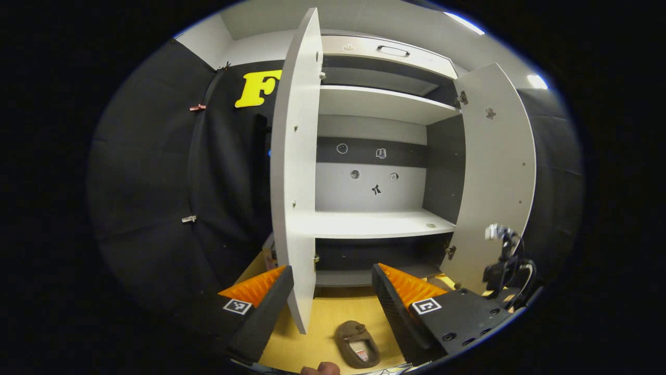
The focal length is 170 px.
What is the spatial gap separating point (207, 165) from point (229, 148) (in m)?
0.17

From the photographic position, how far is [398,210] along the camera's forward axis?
67.0 cm

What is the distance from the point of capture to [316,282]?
0.46 meters

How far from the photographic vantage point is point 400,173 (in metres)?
0.68

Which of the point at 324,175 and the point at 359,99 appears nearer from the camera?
the point at 359,99

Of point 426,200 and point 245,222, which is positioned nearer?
point 426,200

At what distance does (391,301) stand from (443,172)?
0.63 metres

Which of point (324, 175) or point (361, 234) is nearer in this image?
point (361, 234)

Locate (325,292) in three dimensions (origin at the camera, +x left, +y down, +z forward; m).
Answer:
(0.024, 0.458, 0.536)

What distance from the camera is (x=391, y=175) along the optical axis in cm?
67.6

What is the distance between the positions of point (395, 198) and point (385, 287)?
646mm

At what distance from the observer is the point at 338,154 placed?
654 mm

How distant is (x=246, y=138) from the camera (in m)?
0.80

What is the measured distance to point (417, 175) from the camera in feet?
2.23

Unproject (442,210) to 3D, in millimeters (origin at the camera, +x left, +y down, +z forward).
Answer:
(-431, 92, 543)

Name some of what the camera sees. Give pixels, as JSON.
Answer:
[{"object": "handle", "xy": [393, 50]}]

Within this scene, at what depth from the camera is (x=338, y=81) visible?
22.67 inches

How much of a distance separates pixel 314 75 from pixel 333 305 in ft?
2.52
